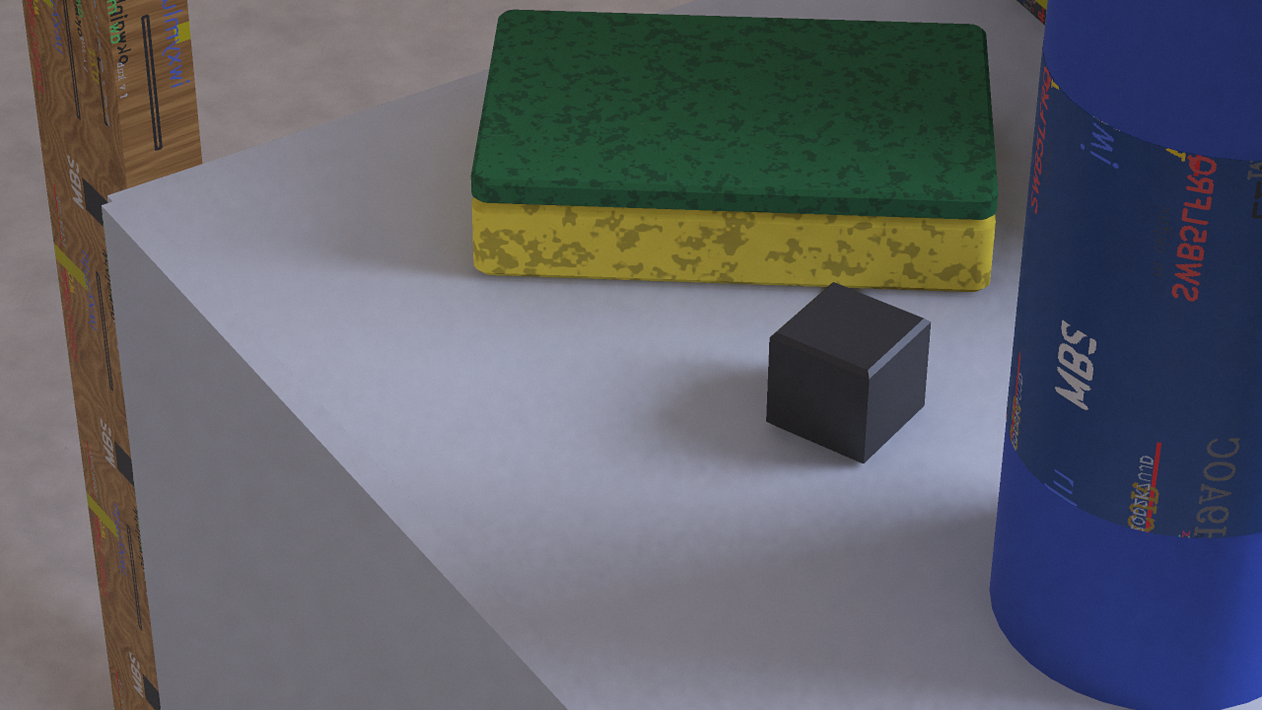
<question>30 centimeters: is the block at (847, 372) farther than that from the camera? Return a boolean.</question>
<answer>true</answer>
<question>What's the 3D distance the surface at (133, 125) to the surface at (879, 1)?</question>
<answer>119.6 centimeters</answer>
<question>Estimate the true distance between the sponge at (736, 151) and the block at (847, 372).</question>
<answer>7.3 centimeters</answer>
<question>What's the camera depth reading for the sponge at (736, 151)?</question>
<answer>63.5 centimeters</answer>
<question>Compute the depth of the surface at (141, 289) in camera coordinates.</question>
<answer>65.7 centimeters</answer>
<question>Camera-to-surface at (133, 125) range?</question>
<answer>187.2 centimeters</answer>
